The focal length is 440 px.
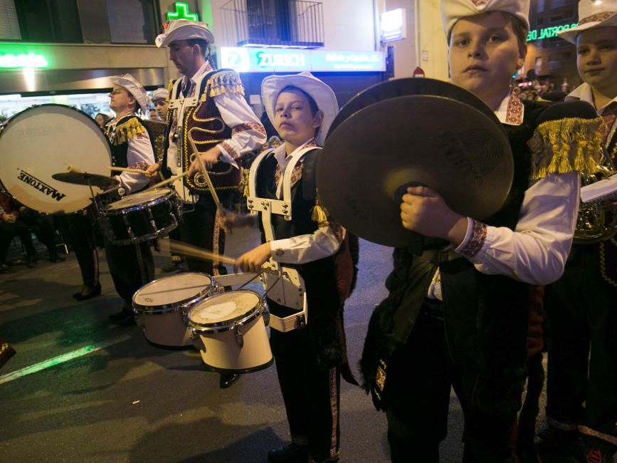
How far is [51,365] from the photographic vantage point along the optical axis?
3.48 metres

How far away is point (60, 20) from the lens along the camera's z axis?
32.9 ft

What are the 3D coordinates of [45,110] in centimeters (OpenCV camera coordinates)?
(-205, -94, 341)

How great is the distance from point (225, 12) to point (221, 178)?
1119 centimetres

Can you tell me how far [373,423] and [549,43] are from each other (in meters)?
17.7

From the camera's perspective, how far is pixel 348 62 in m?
16.0

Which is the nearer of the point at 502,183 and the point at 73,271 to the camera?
the point at 502,183

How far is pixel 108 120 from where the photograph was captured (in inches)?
329

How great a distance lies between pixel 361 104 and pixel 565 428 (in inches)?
82.2

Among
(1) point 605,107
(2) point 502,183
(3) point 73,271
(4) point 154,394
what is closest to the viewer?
(2) point 502,183

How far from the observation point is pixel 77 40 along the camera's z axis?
34.0ft

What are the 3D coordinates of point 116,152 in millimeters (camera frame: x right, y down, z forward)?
(-1731, -708, 3959)

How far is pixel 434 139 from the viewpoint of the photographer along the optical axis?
100cm

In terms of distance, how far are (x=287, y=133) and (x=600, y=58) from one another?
4.75 ft

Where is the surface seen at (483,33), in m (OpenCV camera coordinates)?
(0.49, -0.56, 1.26)

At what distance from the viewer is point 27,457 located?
2.46 m

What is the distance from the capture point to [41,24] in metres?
10.1

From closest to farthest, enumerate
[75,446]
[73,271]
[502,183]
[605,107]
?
[502,183]
[605,107]
[75,446]
[73,271]

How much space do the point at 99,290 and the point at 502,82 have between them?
186 inches

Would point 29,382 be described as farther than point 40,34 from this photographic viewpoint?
No

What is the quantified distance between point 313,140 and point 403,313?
94cm

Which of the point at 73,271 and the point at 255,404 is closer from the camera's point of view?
the point at 255,404

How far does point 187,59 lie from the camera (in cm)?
328
